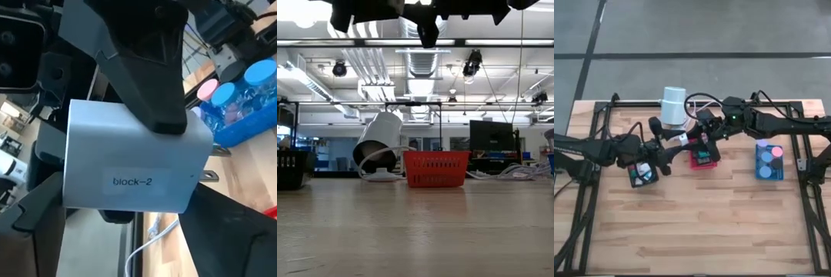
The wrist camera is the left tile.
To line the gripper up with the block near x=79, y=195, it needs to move 1.9 cm left.
